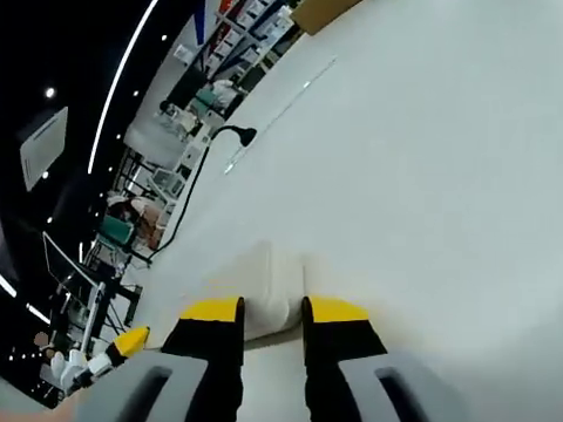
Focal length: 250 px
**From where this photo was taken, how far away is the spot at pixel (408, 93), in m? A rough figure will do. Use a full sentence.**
Seen from the camera, the spot at pixel (408, 93) lies at a depth of 0.16 m.

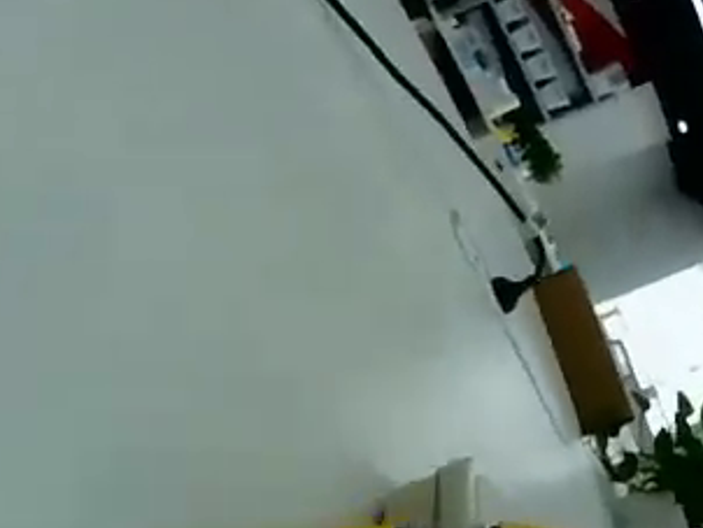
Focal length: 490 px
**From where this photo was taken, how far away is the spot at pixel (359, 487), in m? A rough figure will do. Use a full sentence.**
Seen from the camera, the spot at pixel (359, 487) lies at a depth of 0.14 m.

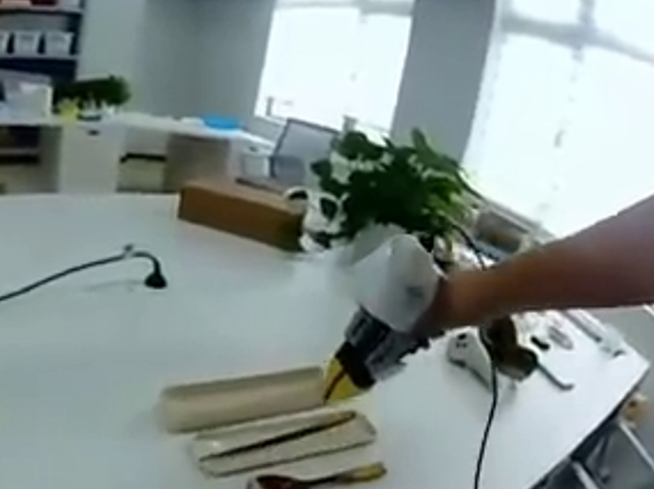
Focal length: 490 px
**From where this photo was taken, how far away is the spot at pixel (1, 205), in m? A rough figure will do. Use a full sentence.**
Seen from the camera, the spot at pixel (1, 205) lies at a depth of 0.98 m.

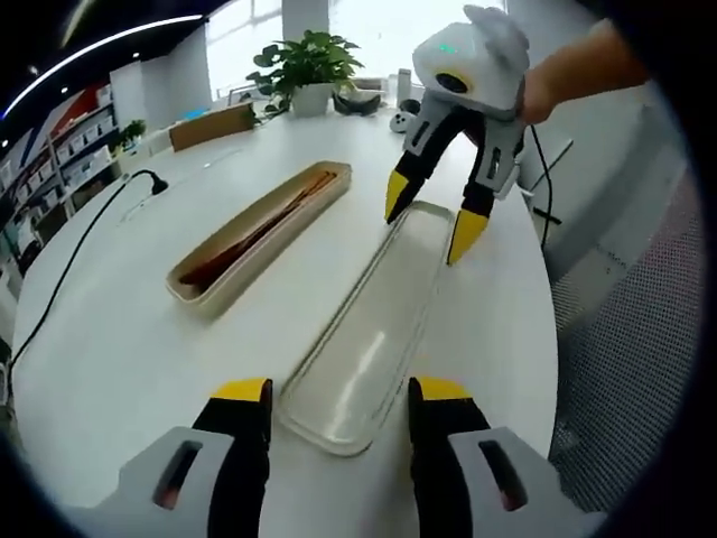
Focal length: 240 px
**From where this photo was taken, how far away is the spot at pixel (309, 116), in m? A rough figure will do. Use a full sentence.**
Seen from the camera, the spot at pixel (309, 116) lies at a depth of 0.74 m.

